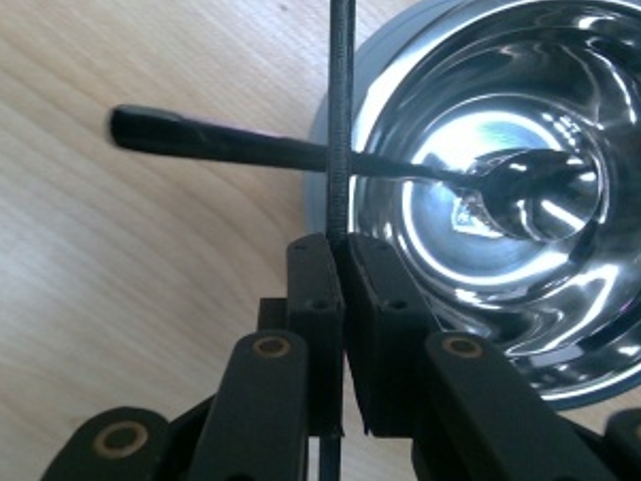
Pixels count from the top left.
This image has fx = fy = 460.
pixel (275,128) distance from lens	187 mm
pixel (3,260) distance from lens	189 mm
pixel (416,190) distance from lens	188 mm
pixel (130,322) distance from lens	197 mm
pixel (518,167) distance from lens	176 mm
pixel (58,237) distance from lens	189 mm
